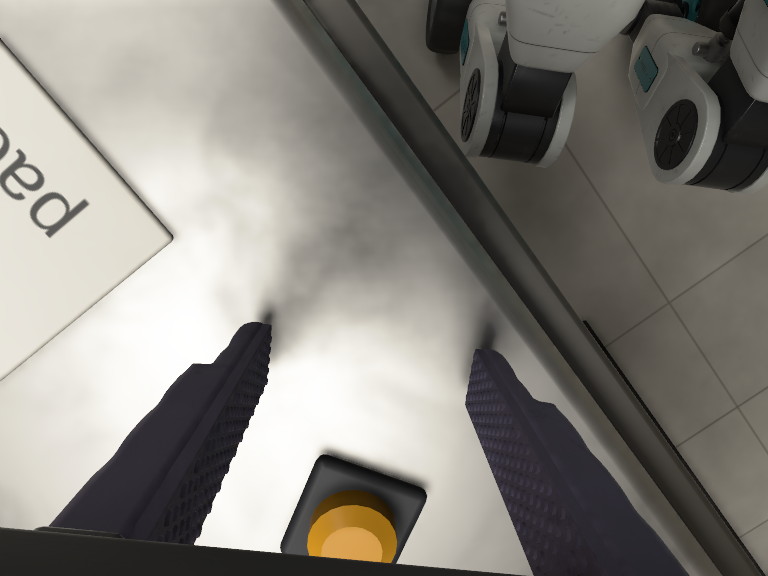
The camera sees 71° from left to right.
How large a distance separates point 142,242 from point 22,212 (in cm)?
4.3

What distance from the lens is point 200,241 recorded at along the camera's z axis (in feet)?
0.664

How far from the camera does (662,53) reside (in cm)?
71.7

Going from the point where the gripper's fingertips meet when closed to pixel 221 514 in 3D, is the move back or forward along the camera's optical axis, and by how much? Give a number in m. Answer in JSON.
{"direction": "forward", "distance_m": 0.024}

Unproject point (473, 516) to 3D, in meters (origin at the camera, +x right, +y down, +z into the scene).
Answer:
(0.039, 0.100, 0.234)

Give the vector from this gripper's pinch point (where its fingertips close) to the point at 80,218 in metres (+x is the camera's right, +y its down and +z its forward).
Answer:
(-0.105, -0.055, -0.011)

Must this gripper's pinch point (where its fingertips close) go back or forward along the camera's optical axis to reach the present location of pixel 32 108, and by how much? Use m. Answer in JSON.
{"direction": "back", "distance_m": 0.020}

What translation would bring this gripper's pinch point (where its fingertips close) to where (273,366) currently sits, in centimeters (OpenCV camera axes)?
(-3.9, 0.2, 0.9)

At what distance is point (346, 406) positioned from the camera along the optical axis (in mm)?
220

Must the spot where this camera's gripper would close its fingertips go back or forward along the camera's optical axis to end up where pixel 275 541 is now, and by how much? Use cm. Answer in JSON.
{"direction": "forward", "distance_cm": 2.8}

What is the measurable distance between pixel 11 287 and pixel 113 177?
0.191ft

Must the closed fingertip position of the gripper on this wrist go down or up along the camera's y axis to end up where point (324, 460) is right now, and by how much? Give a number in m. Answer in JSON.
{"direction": "down", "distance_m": 0.041}

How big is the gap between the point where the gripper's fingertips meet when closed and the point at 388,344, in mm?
13

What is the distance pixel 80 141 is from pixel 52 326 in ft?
0.232

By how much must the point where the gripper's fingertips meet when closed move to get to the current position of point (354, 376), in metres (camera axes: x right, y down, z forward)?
(-0.007, 0.006, 0.011)

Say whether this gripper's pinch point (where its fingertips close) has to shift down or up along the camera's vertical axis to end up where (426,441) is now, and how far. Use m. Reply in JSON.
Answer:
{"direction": "down", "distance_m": 0.035}

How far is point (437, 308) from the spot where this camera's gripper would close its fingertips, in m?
0.034

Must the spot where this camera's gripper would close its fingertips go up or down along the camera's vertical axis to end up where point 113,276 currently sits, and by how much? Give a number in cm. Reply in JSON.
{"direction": "up", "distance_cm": 3.4}

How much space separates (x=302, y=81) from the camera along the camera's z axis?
7.48 inches

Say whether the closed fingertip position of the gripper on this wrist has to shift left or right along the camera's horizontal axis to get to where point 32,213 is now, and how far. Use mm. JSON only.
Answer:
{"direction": "left", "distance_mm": 122}
